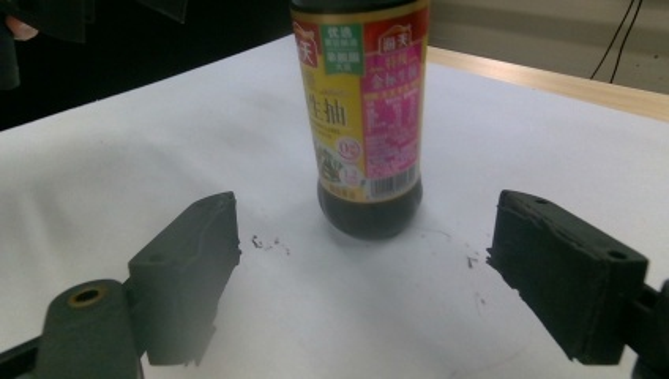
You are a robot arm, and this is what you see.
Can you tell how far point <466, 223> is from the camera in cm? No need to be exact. 22
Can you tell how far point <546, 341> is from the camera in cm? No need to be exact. 16
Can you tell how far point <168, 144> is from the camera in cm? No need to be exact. 34
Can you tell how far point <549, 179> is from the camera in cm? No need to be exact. 24
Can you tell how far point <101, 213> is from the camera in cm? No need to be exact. 26
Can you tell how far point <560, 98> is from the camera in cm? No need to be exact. 32
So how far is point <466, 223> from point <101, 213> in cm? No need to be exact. 27
